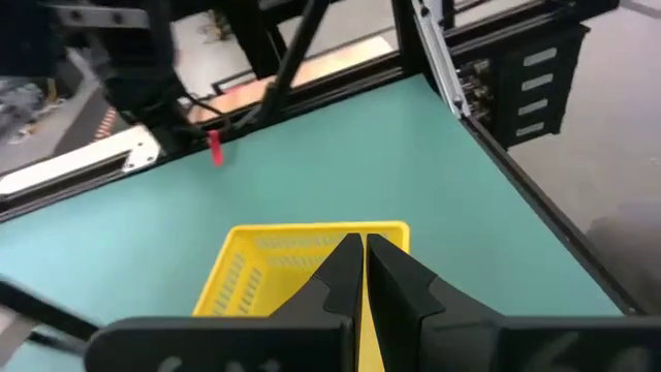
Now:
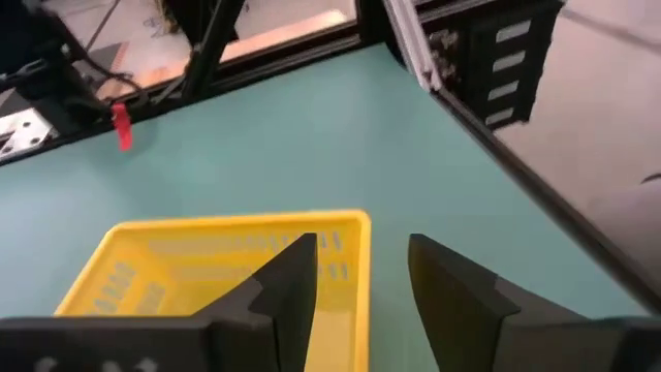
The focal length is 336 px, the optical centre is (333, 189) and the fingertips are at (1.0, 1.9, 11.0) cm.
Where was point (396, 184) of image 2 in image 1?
[430, 197]
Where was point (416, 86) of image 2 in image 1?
[449, 113]
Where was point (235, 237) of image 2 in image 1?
[316, 237]
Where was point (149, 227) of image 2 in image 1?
[258, 230]
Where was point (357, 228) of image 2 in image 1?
[400, 234]
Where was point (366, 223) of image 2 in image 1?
[406, 231]
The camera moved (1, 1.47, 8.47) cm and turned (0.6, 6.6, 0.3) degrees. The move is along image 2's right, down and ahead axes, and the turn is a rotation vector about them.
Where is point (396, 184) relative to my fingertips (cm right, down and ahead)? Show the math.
Same point in image 1: (430, 197)
Lens distortion: small
Without the rotation = (430, 197) rotated by (-0.6, -6.6, -0.3) degrees = (389, 200)
Shift in y = 200 - 184 = 16 px
Pixels from centre = 200 - 189 = 11 px
Depth = (focal length * move down - pixels from centre * move ahead) / shift = (336 * 1.47 - 11 * 8.47) / 16 = (493.92 - 93.17) / 16 = 400.75 / 16 = 25.0 cm
Right of the camera = (x - centre x) * depth / focal length = (396 - 333) * 25.0 / 336 = 4.7 cm
Down from the camera = (y - centre y) * depth / focal length = (184 - 189) * 25.0 / 336 = -0.4 cm
From the fingertips = (right, down, depth) - fingertips = (4.7, -0.4, 25.0) - (1.0, 1.9, 11.0) = (3.7, -2.3, 14.0) cm
Between the fingers? no
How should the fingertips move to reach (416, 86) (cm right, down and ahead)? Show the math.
Same point in image 1: (449, 113)
Lens distortion: small
Without the rotation = (449, 113) rotated by (-0.6, -6.6, -0.3) degrees = (407, 119)
Shift in y = 119 - 86 = 33 px
Pixels from centre = 119 - 189 = -70 px
Depth = (focal length * move down - pixels from centre * move ahead) / shift = (336 * 1.47 - (-70) * 8.47) / 33 = (493.92 - (-592.9)) / 33 = 1086.82 / 33 = 32.9 cm
Right of the camera = (x - centre x) * depth / focal length = (416 - 333) * 32.9 / 336 = 8.1 cm
Down from the camera = (y - centre y) * depth / focal length = (86 - 189) * 32.9 / 336 = -10.1 cm
From the fingertips = (right, down, depth) - fingertips = (8.1, -10.1, 32.9) - (1.0, 1.9, 11.0) = (7.1, -12.0, 21.9) cm
Between the fingers? no
